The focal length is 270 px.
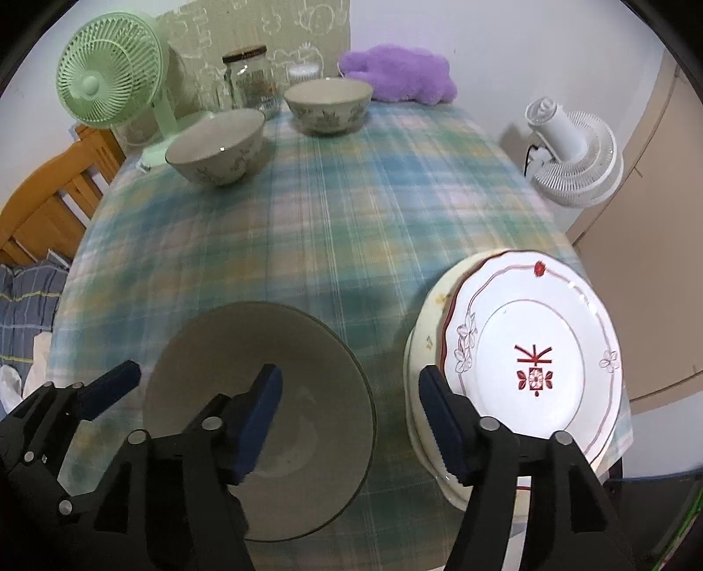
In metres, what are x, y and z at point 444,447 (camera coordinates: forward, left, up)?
(0.077, -0.032, -0.049)

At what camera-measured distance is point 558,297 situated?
0.578 ft

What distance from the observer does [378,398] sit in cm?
18.5

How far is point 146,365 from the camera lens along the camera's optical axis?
0.622 feet

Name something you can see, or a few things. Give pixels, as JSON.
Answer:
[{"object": "thin green cable", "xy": [690, 518]}]

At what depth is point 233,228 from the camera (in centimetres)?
25.7

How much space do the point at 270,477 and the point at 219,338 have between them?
0.283ft

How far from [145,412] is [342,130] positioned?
40.5 cm

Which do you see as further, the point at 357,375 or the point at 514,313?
the point at 514,313

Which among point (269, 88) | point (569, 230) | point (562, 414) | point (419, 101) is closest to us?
point (562, 414)

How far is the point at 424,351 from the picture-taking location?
15.8cm

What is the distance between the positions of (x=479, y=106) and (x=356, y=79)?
1.145 feet

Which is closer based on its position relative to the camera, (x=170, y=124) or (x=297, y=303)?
(x=297, y=303)

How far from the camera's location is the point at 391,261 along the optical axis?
237 millimetres

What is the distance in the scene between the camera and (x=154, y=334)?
0.666 feet

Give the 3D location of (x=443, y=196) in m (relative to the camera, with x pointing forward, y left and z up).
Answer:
(0.278, -0.106, 0.117)

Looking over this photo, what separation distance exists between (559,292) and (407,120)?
355 millimetres

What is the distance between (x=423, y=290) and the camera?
223 mm
